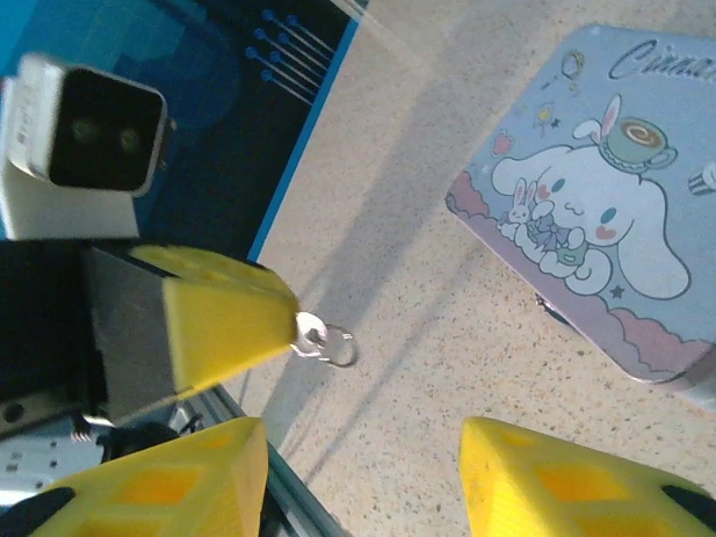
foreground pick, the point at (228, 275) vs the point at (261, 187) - the point at (228, 275)
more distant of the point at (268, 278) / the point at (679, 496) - the point at (268, 278)
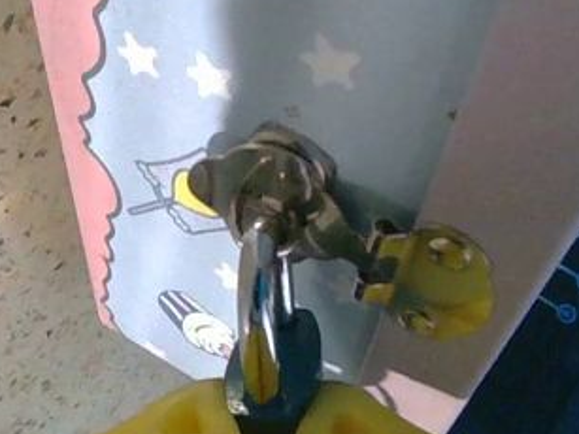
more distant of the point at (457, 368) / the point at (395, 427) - the point at (457, 368)
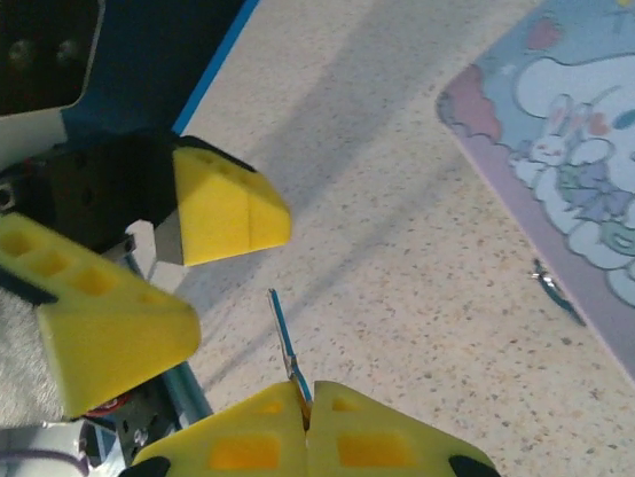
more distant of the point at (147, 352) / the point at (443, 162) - the point at (443, 162)
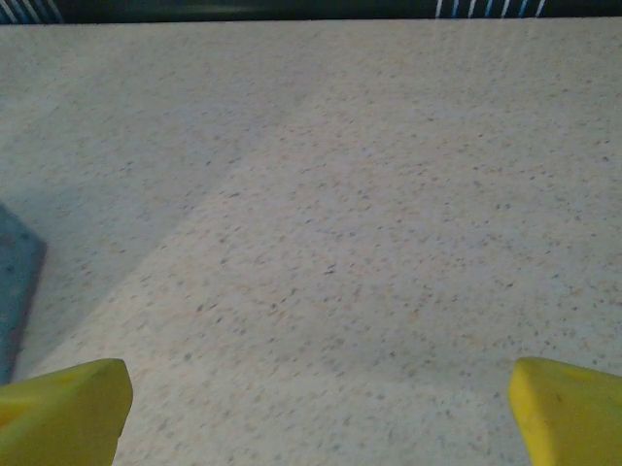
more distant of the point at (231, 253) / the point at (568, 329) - the point at (231, 253)
